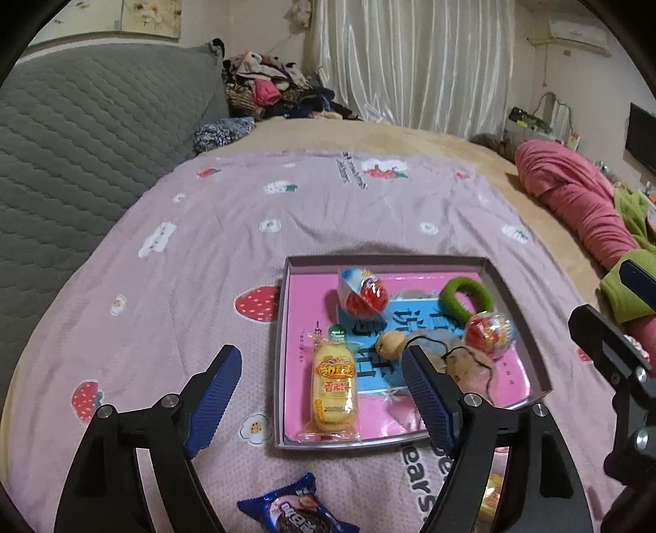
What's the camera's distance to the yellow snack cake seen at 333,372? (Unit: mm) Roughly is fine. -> 218 millimetres.
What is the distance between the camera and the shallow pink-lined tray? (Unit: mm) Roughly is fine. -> 211 millimetres.
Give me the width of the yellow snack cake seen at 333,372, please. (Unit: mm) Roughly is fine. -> 38 millimetres.
